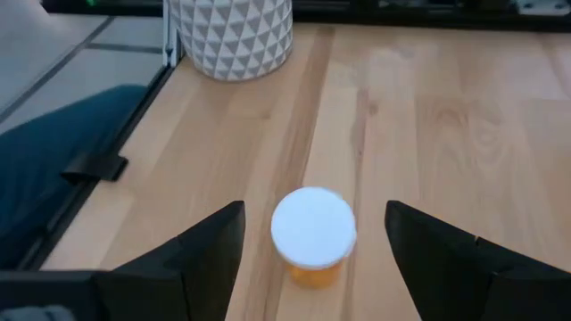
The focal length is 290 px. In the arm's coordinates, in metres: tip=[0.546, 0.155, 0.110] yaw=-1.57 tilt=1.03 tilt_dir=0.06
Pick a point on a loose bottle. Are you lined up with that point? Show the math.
Loose bottle: at (311, 236)
Where the gripper would land if it went straight down: (316, 254)
Gap right in the image ≈ -0.002 m
Gap up in the image ≈ 0.009 m
Image right, in the arm's axes = (cos(yaw), sin(yaw)) = (cos(-1.57), sin(-1.57)) = (0.001, -1.000)
Image up, in the arm's axes = (-sin(yaw), cos(yaw)) = (1.000, 0.001)
Move = gap right * image right + gap up * image up = -0.002 * (0.001, -1.000) + 0.009 * (1.000, 0.001) = (0.009, 0.002) m
Goal = tip + move = (0.546, 0.155) + (0.009, 0.002) = (0.555, 0.157) m
Distance to move = sqrt(0.009^2 + 0.002^2) = 0.009 m
Lined up (within 0.02 m)? 0.009 < 0.02, so yes
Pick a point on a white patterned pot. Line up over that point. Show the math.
White patterned pot: at (230, 36)
Where the gripper would land if it went straight down: (316, 254)
Gap right in the image ≈ -0.068 m
Gap up in the image ≈ 0.214 m
Image right, in the arm's axes = (cos(yaw), sin(yaw)) = (cos(-1.57), sin(-1.57)) = (0.001, -1.000)
Image up, in the arm's axes = (-sin(yaw), cos(yaw)) = (1.000, 0.001)
Move = gap right * image right + gap up * image up = -0.068 * (0.001, -1.000) + 0.214 * (1.000, 0.001) = (0.214, 0.068) m
Goal = tip + move = (0.546, 0.155) + (0.214, 0.068) = (0.760, 0.223) m
Distance to move = sqrt(0.214^2 + 0.068^2) = 0.225 m
Lined up before moving (within 0.02 m)? 0.225 >= 0.02, so no
